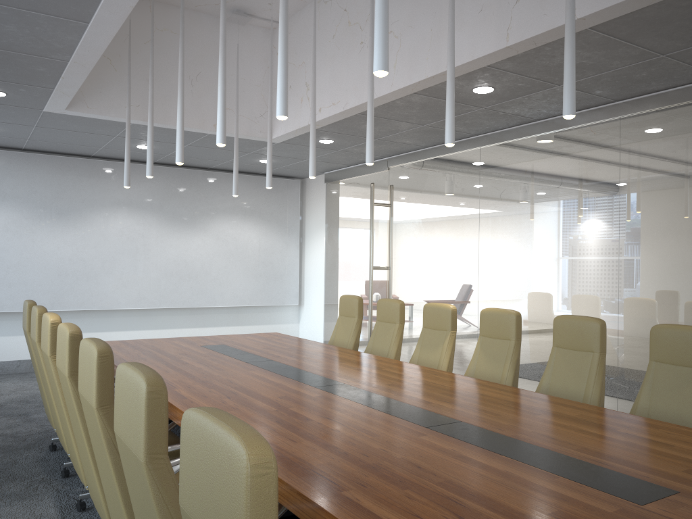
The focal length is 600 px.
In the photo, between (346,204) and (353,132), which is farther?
(346,204)

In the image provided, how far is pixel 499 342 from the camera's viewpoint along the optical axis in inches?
205

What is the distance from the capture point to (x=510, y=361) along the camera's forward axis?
503 cm

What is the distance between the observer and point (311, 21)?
24.2 feet

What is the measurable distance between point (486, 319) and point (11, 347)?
768cm

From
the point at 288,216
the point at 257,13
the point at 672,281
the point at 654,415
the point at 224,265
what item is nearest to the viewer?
the point at 654,415

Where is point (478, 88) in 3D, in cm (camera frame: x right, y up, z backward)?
(128, 165, -579)

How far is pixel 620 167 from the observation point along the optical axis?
20.4ft

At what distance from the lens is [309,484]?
236 cm

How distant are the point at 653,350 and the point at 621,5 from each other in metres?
2.30

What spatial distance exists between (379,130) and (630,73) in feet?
10.4

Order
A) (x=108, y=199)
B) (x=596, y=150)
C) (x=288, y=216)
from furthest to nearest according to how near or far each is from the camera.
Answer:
(x=288, y=216) > (x=108, y=199) > (x=596, y=150)

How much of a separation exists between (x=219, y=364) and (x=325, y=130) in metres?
3.74

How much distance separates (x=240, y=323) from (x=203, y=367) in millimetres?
6510

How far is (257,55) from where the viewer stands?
8.14 metres

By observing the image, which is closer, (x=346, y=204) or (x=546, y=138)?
(x=546, y=138)

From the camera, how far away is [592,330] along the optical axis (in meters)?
4.44

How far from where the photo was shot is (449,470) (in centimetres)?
255

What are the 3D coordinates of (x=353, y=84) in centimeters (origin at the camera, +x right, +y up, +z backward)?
(8, 190, -652)

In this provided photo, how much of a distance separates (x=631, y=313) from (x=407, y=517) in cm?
483

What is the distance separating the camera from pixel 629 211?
6110 mm

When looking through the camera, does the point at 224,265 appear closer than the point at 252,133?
No

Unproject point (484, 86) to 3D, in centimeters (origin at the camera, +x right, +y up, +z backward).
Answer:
(132, 166, -574)
